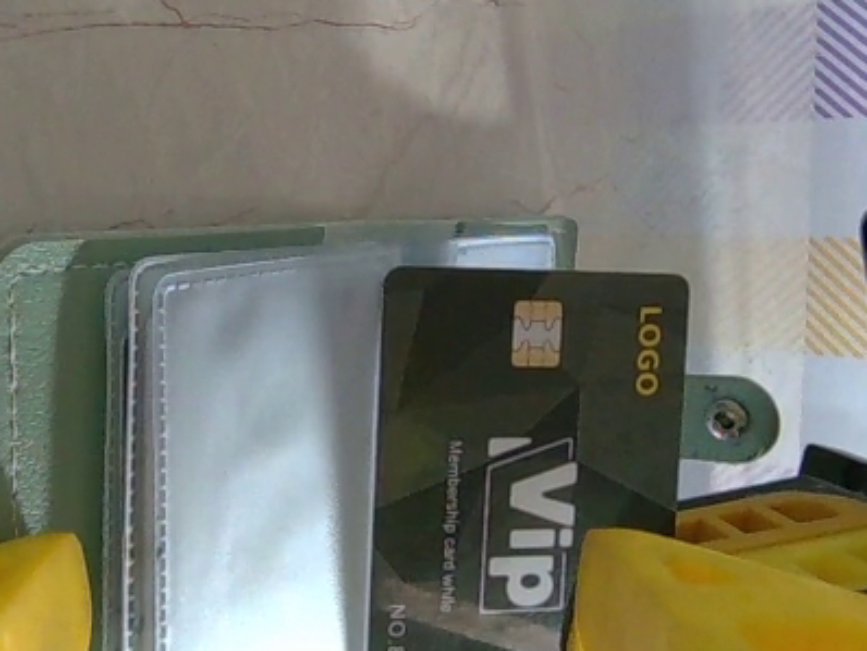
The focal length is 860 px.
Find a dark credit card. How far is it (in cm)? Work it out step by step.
Location: (508, 427)
Opposite edges: (373, 517), (673, 530)
Size in pixels = sqrt((673 - 373)**2 + (530 - 517)**2) = 300 px
True size ~ 5.1 cm
Distance = focal length * true size / size in pixels = 860 * 5.1 / 300 = 14.6 cm
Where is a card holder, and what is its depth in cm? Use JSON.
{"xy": [40, 316], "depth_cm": 9.1}
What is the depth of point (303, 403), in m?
0.12
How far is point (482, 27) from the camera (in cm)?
18.5
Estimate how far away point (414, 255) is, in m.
0.15
